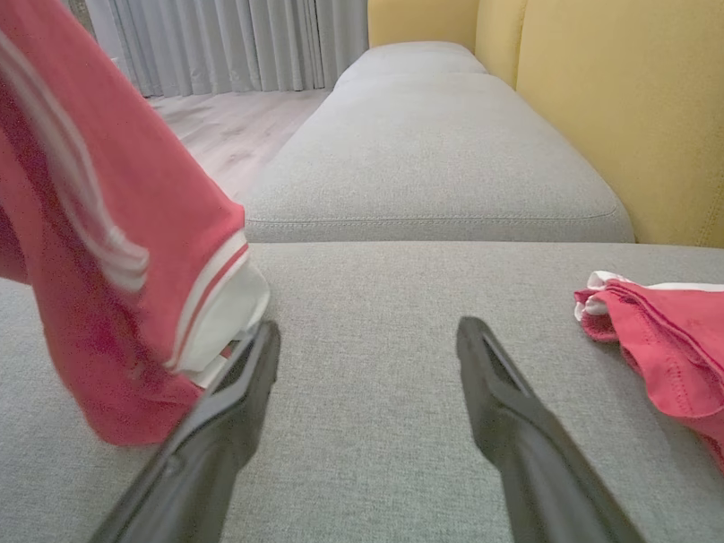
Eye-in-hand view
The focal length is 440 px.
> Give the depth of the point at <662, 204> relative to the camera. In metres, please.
0.558 m
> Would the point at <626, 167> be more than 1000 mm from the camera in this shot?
nope
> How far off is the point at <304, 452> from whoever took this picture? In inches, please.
8.3 in
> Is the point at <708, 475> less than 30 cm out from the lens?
yep
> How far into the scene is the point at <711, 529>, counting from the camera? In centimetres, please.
17.3 cm
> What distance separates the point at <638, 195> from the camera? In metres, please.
0.605 m
